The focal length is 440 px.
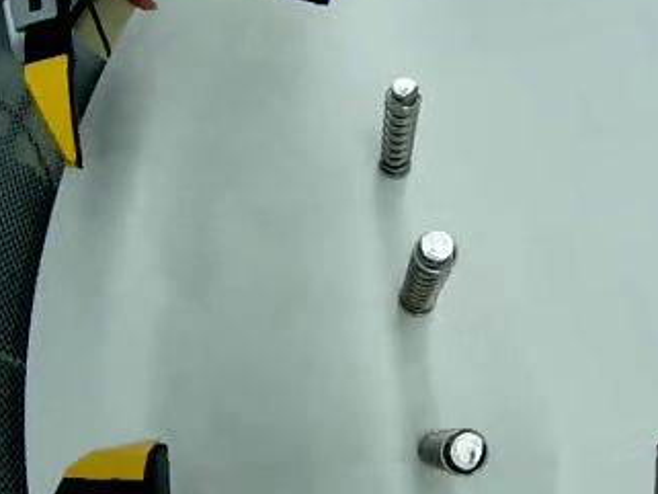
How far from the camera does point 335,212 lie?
0.221 meters

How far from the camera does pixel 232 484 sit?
167mm

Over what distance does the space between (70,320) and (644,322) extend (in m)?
0.308

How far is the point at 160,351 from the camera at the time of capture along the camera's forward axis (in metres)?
0.195

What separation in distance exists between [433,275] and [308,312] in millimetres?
69

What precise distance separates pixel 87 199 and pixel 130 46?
0.145 meters

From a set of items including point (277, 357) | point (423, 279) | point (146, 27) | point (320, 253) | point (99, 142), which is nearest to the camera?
point (423, 279)

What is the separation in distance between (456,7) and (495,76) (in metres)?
0.085

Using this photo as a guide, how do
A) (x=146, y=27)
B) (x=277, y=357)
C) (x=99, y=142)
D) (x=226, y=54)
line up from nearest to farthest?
(x=277, y=357) < (x=99, y=142) < (x=226, y=54) < (x=146, y=27)

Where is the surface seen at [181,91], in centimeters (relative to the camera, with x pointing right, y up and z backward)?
(-10.3, 10.3, -26.8)

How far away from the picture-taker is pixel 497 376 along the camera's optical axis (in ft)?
0.588

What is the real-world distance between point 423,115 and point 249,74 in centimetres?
11.8

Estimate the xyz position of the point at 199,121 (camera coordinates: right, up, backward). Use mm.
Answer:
(-82, 76, -254)

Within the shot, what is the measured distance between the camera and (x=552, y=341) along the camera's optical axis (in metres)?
0.183

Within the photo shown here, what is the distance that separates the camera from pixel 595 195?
21.5 cm

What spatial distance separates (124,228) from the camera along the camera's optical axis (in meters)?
0.226

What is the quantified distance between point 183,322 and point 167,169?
0.093 meters

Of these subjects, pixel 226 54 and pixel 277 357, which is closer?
pixel 277 357

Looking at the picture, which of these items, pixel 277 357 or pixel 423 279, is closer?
pixel 423 279

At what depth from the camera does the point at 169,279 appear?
21.1 centimetres

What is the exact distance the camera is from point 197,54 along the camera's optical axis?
0.283m

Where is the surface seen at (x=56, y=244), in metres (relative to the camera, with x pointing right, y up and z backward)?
(-0.167, 0.001, -0.225)

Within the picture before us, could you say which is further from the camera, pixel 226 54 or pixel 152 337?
pixel 226 54
